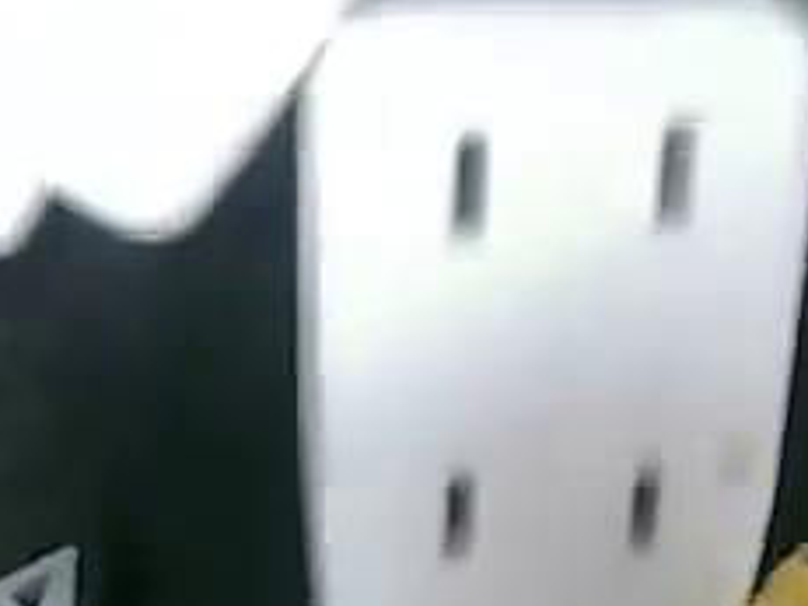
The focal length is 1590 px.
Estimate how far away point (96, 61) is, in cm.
9.9
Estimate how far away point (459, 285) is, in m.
0.11
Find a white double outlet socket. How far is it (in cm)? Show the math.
Pixel: (564, 341)
Edges: (306, 362), (792, 362)
Span in pixels = 792 − 306 = 486 px
Actual span ≈ 3.3 cm
Depth = focal length × actual span / span in pixels = 1590 × 3.3 / 486 = 10.8 cm
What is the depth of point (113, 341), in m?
0.12
